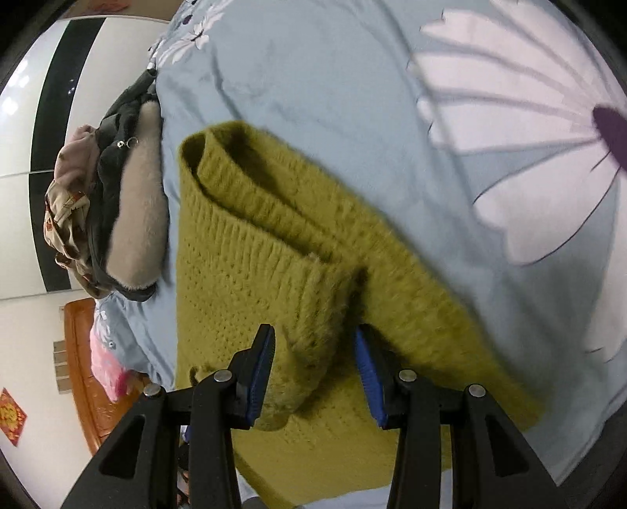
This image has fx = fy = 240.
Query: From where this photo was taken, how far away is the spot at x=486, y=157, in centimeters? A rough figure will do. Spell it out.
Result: nine centimetres
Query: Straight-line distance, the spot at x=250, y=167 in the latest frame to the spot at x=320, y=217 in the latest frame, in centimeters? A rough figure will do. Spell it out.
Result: seven centimetres
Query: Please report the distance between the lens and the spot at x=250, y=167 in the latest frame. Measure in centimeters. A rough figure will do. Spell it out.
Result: sixteen centimetres
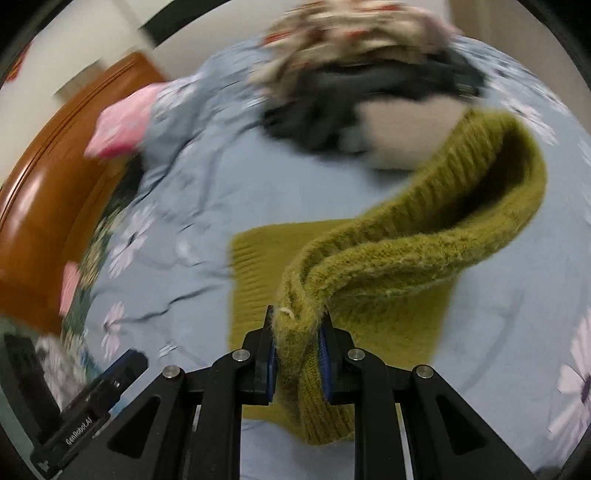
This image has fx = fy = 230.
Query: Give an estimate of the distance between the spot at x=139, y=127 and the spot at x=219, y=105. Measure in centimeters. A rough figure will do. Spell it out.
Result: twenty-eight centimetres
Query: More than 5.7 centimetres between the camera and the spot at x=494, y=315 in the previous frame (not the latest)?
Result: yes
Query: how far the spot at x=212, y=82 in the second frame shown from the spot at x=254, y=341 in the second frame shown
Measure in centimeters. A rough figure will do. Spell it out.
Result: seventy-four centimetres
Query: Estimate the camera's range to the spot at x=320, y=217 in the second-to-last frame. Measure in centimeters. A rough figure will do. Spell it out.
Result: thirteen centimetres
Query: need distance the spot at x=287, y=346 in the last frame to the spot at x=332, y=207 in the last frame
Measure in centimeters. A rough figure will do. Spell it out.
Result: twenty-six centimetres
